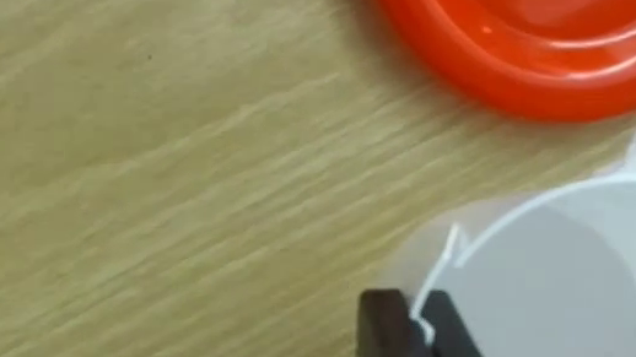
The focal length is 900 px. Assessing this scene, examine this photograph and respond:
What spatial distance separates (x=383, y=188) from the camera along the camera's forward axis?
0.875ft

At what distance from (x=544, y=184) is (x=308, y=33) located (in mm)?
86

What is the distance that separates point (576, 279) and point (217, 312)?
0.109m

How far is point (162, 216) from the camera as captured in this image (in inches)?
9.84

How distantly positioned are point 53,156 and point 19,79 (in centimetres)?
2.2

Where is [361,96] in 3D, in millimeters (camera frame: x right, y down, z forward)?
(12, -23, 263)

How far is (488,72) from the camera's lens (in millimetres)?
264

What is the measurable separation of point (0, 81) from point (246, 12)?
69mm

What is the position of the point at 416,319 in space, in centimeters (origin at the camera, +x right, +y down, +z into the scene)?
(1.7, 2.4, 15.5)

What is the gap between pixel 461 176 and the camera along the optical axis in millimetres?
273

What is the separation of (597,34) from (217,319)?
140 mm

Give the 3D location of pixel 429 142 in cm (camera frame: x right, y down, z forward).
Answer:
(3.2, -1.0, 27.0)

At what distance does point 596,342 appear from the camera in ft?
0.618

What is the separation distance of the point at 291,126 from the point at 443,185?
50 millimetres

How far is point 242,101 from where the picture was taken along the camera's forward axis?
25.4cm

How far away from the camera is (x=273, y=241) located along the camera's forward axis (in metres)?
0.259

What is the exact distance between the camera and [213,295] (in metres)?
0.255

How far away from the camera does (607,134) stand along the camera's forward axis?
284 millimetres
